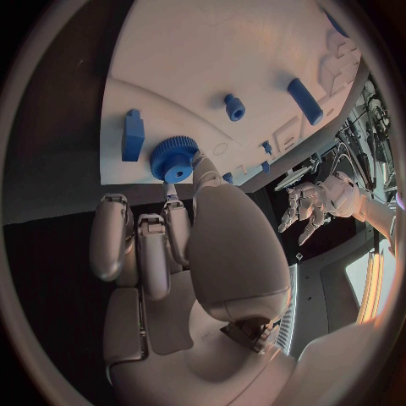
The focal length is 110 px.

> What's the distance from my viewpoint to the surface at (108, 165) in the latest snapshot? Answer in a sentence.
Measured from the camera, the surface at (108, 165) in the latest snapshot is 9.7 centimetres away.
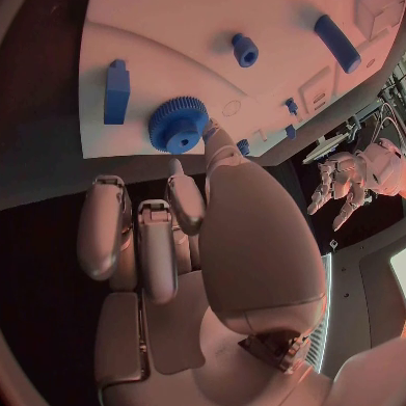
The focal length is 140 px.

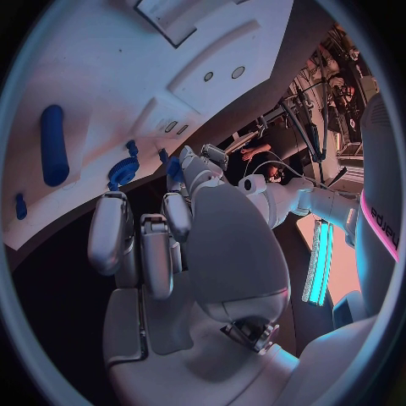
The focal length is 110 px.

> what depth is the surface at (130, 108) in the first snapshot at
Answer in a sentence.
Seen from the camera, the surface at (130, 108) in the first snapshot lies at a depth of 6.3 centimetres.
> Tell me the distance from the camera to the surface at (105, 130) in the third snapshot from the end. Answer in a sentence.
The camera is separated from the surface at (105, 130) in the third snapshot from the end by 6.5 centimetres.
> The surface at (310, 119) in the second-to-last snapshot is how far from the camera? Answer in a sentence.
The surface at (310, 119) in the second-to-last snapshot has a depth from the camera of 25.6 centimetres.
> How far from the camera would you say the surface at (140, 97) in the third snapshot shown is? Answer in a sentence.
Relative to the camera, the surface at (140, 97) in the third snapshot shown sits at a depth of 8.7 centimetres.
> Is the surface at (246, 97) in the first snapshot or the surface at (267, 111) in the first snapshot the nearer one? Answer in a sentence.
Depth-wise, of the surface at (246, 97) in the first snapshot and the surface at (267, 111) in the first snapshot, the nearer is the surface at (246, 97) in the first snapshot.
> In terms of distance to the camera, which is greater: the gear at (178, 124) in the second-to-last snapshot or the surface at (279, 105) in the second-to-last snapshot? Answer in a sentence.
Seen from the camera, of the gear at (178, 124) in the second-to-last snapshot and the surface at (279, 105) in the second-to-last snapshot the further one is the surface at (279, 105) in the second-to-last snapshot.
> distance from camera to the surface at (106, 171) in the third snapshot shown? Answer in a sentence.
From the look of it, the surface at (106, 171) in the third snapshot shown is 15.0 centimetres from the camera.
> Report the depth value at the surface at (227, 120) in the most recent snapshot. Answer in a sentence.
The z-distance from the camera to the surface at (227, 120) in the most recent snapshot is 31.9 centimetres.
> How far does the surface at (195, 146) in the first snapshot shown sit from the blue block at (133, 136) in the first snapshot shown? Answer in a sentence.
The estimated distance from the surface at (195, 146) in the first snapshot shown to the blue block at (133, 136) in the first snapshot shown is 7.4 centimetres.
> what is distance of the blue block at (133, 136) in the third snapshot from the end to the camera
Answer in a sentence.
Along the camera's viewing axis, the blue block at (133, 136) in the third snapshot from the end is 5.9 centimetres out.
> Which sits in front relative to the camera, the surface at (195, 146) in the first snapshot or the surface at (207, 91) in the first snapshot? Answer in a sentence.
Comparing the surface at (195, 146) in the first snapshot and the surface at (207, 91) in the first snapshot, the smaller distance from the camera belongs to the surface at (207, 91) in the first snapshot.
